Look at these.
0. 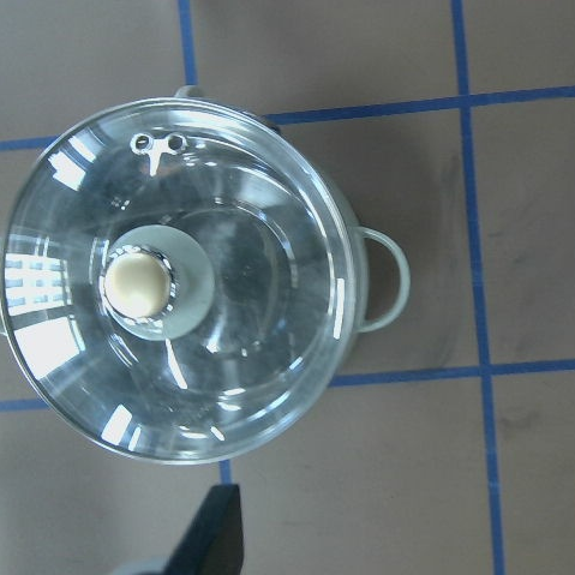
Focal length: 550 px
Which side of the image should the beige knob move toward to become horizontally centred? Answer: right
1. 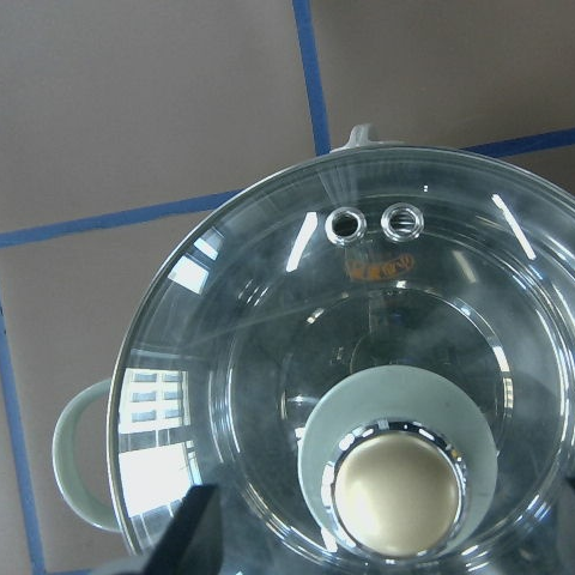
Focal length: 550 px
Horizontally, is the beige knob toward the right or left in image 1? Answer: right
